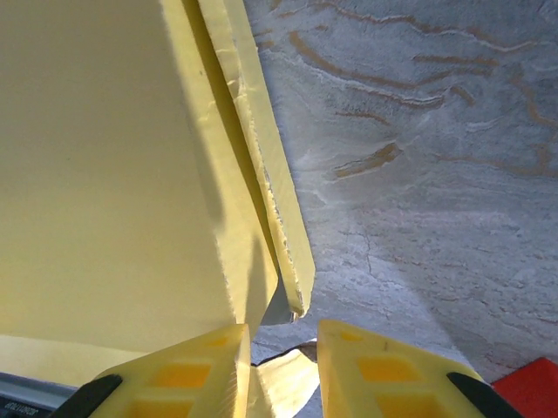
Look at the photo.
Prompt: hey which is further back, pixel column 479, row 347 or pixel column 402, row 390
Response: Pixel column 479, row 347

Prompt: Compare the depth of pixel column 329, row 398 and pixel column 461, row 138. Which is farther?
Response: Pixel column 461, row 138

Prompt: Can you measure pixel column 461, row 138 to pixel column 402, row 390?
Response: 8.2 centimeters

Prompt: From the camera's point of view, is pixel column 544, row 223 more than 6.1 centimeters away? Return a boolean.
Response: True

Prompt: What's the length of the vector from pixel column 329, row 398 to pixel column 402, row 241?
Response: 7.3 centimeters

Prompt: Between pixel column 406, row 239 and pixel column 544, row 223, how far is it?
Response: 4.4 centimeters

